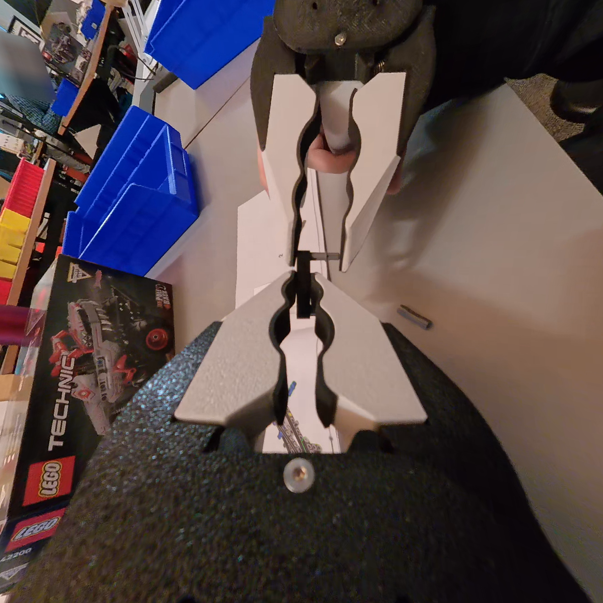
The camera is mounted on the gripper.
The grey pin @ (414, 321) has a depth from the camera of 184 millimeters.
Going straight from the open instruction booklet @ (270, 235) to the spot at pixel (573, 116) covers 1021 millimeters.
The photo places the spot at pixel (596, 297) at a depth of 137 millimeters.
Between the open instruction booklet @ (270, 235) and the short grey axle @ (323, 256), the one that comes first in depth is the short grey axle.
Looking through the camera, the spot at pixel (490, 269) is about 168 millimeters away.
